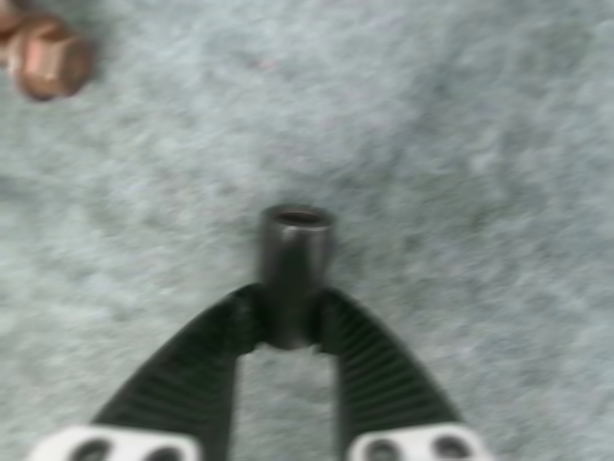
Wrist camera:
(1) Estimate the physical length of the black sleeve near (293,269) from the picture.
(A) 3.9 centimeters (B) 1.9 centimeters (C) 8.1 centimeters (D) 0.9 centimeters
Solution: (A) 3.9 centimeters
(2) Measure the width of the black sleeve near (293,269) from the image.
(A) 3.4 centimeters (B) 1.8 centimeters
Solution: (B) 1.8 centimeters
